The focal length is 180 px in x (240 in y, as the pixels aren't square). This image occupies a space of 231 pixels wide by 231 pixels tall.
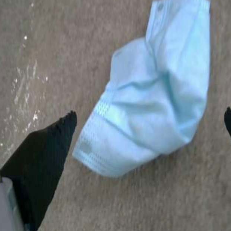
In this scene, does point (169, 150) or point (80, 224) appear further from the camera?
point (80, 224)

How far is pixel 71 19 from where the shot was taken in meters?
0.194

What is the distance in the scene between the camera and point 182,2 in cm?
14.7

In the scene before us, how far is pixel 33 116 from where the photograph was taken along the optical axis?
0.606 ft

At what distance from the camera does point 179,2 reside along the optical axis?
14.9cm

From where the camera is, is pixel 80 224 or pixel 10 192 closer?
pixel 10 192

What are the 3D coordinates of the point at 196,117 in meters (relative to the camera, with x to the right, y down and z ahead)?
(0.054, 0.001, 0.117)

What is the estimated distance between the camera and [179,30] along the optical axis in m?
0.129

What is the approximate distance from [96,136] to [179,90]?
0.061m

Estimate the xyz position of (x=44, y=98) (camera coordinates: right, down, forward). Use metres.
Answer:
(-0.068, -0.012, 0.185)

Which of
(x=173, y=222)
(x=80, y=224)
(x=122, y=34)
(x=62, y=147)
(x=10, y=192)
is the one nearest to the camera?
(x=10, y=192)

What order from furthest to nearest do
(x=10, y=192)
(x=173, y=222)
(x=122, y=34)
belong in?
(x=122, y=34) > (x=173, y=222) > (x=10, y=192)

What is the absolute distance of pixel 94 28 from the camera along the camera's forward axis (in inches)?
7.22

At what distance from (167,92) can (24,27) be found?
0.556 ft

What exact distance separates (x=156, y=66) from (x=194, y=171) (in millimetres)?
66

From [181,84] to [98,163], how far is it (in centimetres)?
6.8

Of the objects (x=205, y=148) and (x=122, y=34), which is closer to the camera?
(x=205, y=148)

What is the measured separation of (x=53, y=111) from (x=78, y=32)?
0.210ft

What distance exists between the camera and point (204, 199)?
12.7 centimetres

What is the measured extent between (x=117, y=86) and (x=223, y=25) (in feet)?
0.325

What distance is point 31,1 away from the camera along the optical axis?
214 mm

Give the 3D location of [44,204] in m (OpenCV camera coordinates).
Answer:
(-0.032, 0.030, 0.086)

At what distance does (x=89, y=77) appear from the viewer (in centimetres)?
17.5
